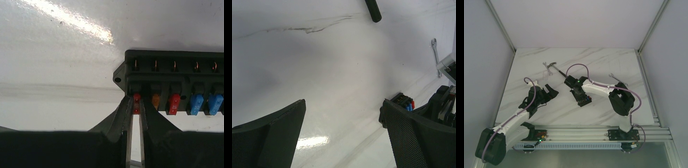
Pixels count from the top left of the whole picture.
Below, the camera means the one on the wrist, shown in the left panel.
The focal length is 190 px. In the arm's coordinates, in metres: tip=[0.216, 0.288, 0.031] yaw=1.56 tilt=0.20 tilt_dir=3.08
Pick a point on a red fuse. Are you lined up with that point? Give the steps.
Red fuse: at (136, 98)
Spot straight below the gripper: (133, 77)
Offset right in the image ≈ 0.004 m
Offset up in the image ≈ 0.012 m (as if seen from straight overhead; perspective puts the point's pixel below the landing spot)
Image right, in the arm's axes = (cos(yaw), sin(yaw)) = (cos(1.56), sin(1.56)) = (0.011, 1.000)
Image up, in the arm's axes = (-sin(yaw), cos(yaw)) = (-1.000, 0.011)
Move = offset right × image right + offset up × image up = 0.004 × (0.011, 1.000) + 0.012 × (-1.000, 0.011) = (-0.012, 0.004) m
Goal = tip + move = (0.216, 0.288) + (-0.012, 0.004) = (0.204, 0.292) m
Length of the move = √((-0.012)² + 0.004²) = 0.013 m
Lined up (within 0.02 m)? 0.013 < 0.02, so yes
